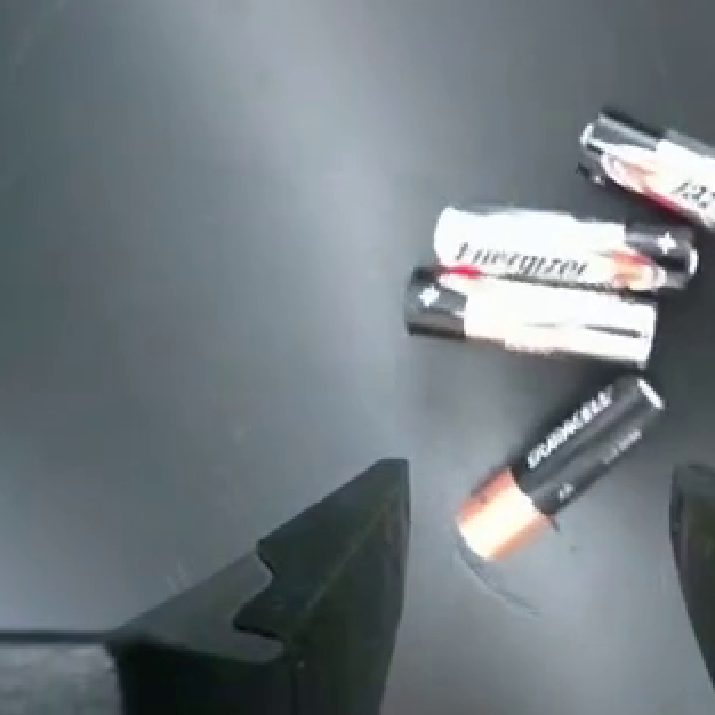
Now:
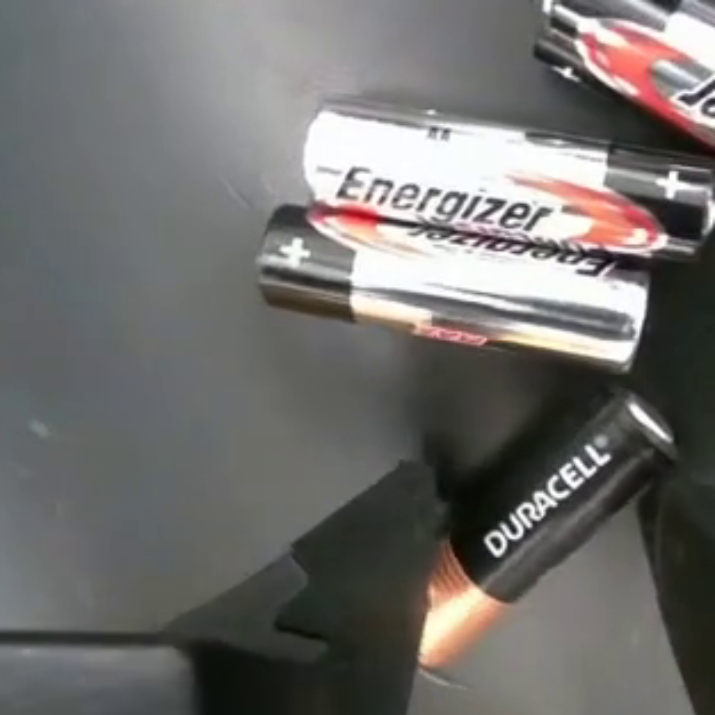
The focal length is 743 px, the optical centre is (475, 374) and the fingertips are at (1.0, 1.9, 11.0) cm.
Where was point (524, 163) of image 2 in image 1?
[572, 234]
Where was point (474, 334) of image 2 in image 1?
[543, 347]
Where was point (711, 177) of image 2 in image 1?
[690, 236]
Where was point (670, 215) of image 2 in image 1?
[666, 264]
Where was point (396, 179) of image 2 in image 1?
[492, 248]
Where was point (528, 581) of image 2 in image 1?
[558, 492]
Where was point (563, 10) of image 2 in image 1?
[594, 142]
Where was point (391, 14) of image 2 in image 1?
[485, 149]
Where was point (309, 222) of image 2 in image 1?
[436, 278]
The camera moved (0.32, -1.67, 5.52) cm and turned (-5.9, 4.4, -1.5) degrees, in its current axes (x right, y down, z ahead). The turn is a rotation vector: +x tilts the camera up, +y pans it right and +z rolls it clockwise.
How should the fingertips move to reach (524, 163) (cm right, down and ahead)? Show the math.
Same point in image 1: (572, 234)
Lens distortion: small
Without the rotation = (572, 234) rotated by (5.9, -4.4, 1.5) degrees = (521, 156)
Shift in y = 156 - 163 = -7 px, too small to triangulate
Estimated depth ≈ 9.4 cm
Right of the camera = (x - centre x) * depth / focal length = (524 - 475) * 9.4 / 743 = 0.6 cm
Down from the camera = (y - centre y) * depth / focal length = (163 - 374) * 9.4 / 743 = -2.7 cm
Offset = (right, down, depth) - fingertips = (0.6, -2.7, 9.4) - (1.0, 1.9, 11.0) = (-0.4, -4.6, -1.6) cm
If I closed now, would that point be between the fingertips? no
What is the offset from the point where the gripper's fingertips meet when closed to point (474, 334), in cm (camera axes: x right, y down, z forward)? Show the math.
Same point in image 1: (543, 347)
Lens distortion: small
Without the rotation = (543, 347) rotated by (5.9, -4.4, 1.5) degrees = (488, 271)
Shift in y = 271 - 334 = -63 px
Pixels from centre = 271 - 374 = -103 px
Depth = (focal length * move down - pixels from centre * move ahead) / shift = (743 * (-1.67) - (-103) * 5.52) / (-63) = (-1240.81 - (-568.56)) / (-63) = -672.25 / (-63) = 10.7 cm
Right of the camera = (x - centre x) * depth / focal length = (474 - 475) * 10.7 / 743 = 0.0 cm
Down from the camera = (y - centre y) * depth / focal length = (334 - 374) * 10.7 / 743 = -0.6 cm
Offset = (right, down, depth) - fingertips = (0.0, -0.6, 10.7) - (1.0, 1.9, 11.0) = (-1.0, -2.5, -0.3) cm
If I closed now, would that point be between the fingertips? no
